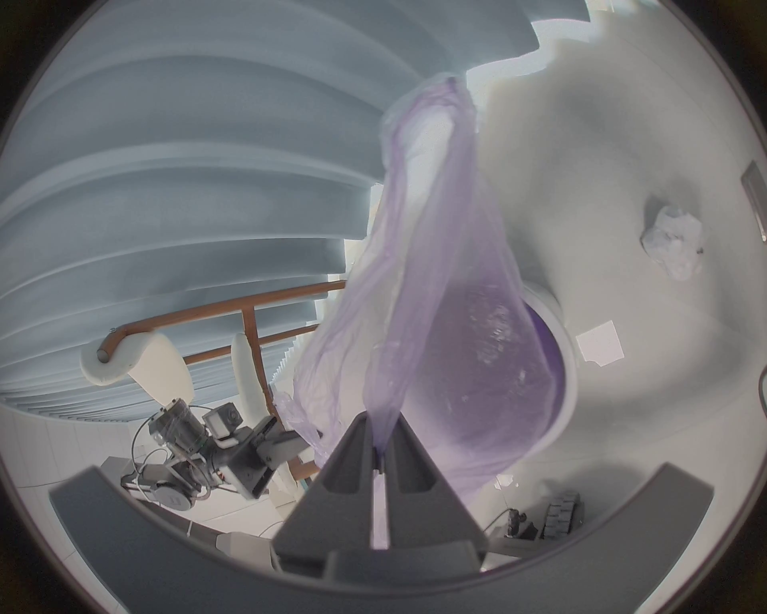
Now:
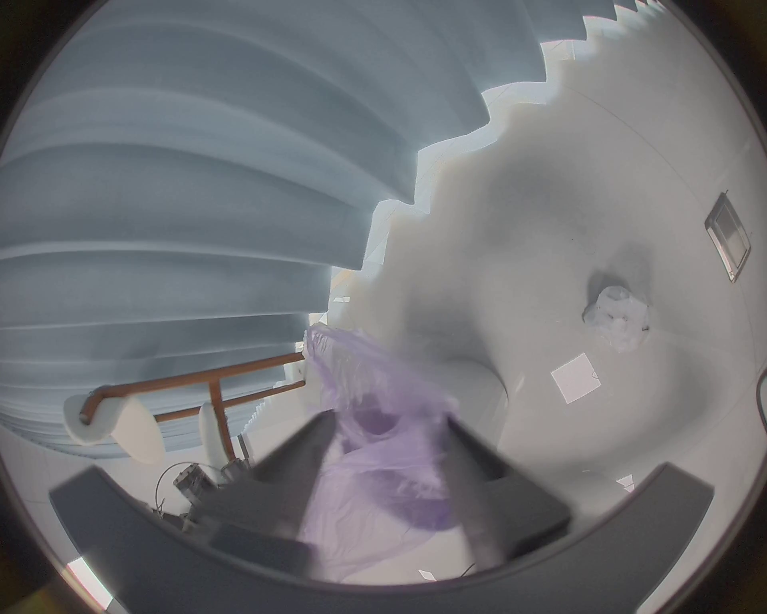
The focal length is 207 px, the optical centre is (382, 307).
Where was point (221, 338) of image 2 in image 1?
[255, 268]
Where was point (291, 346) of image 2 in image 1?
[326, 277]
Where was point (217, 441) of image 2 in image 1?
[252, 372]
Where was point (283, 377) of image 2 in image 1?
[314, 316]
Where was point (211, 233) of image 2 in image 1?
[255, 136]
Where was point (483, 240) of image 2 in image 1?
[541, 158]
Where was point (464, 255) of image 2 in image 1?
[521, 172]
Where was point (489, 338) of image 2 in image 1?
[546, 258]
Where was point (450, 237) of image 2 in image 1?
[505, 154]
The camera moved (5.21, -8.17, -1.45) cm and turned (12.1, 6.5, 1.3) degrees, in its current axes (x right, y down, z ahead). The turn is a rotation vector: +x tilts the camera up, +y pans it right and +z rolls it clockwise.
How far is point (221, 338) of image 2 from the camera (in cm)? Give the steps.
Match in image 1: (255, 268)
Lens distortion: too large to triangulate
Estimated depth ≈ 49.1 cm
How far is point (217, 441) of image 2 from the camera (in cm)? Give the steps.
Match in image 1: (252, 372)
Lens distortion: too large to triangulate
Estimated depth ≈ 30.4 cm
